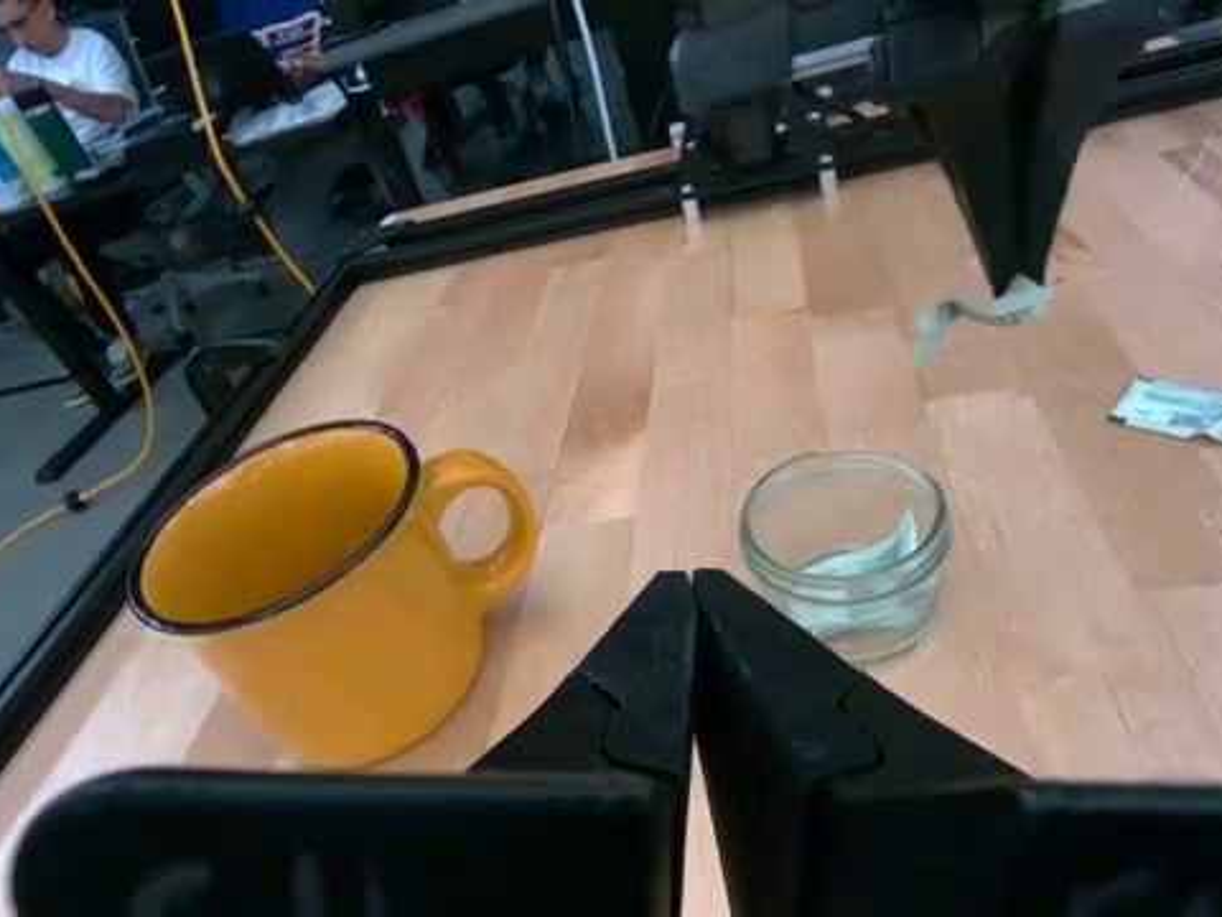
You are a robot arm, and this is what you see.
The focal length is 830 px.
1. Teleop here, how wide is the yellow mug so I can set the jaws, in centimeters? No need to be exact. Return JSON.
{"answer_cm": 13}
